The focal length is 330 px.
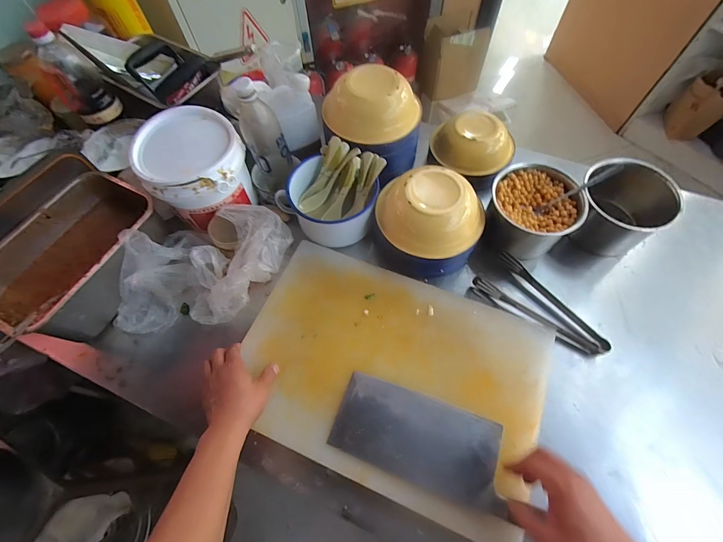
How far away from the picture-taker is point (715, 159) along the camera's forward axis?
5.472ft

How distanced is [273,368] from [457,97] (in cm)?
165.1

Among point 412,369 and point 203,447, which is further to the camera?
point 412,369

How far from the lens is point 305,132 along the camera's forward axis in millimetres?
656

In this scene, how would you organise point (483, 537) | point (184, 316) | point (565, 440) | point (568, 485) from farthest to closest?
point (184, 316), point (565, 440), point (483, 537), point (568, 485)

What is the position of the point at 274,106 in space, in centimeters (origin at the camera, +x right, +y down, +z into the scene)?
(-17.4, -32.8, 66.4)

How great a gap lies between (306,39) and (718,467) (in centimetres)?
174.0

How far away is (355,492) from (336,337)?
0.222 meters

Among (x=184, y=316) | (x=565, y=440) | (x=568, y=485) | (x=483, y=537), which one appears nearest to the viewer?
(x=568, y=485)

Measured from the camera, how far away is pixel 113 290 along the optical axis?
55.9 cm

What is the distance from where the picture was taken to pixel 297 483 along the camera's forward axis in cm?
47.7

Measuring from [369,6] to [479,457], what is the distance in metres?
1.767

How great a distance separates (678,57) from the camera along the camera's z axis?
1479mm

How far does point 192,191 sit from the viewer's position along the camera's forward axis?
52.6cm

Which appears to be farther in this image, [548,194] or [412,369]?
[548,194]

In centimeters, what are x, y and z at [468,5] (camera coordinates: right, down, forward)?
(49.6, -123.8, 154.8)

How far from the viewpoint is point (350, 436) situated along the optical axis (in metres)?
0.488

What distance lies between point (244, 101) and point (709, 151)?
2283 mm

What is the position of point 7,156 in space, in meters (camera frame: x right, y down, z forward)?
(-0.716, -0.231, 0.672)

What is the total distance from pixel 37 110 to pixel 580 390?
1141mm

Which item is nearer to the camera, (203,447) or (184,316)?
(203,447)

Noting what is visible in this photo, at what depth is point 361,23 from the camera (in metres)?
1.521

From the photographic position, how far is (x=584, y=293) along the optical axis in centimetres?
62.2
